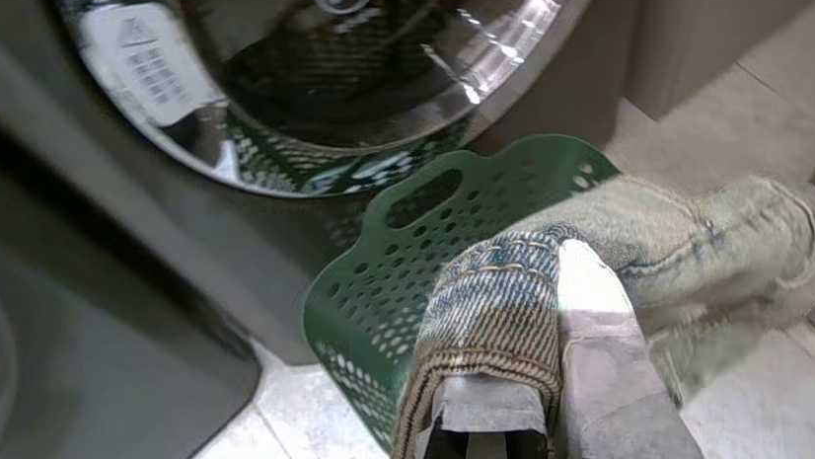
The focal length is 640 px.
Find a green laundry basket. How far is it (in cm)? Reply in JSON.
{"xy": [473, 192], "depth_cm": 76.1}
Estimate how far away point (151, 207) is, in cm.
55.1
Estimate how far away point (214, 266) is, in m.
0.662
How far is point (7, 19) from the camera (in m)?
0.376
